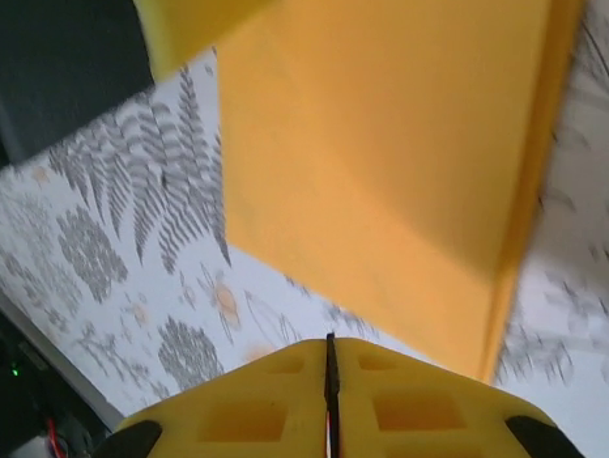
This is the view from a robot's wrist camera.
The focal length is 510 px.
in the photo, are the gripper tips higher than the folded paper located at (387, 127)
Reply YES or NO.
NO.
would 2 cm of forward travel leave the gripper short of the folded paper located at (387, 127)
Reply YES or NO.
YES.
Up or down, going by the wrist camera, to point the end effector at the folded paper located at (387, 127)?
up
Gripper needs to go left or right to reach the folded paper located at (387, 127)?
right
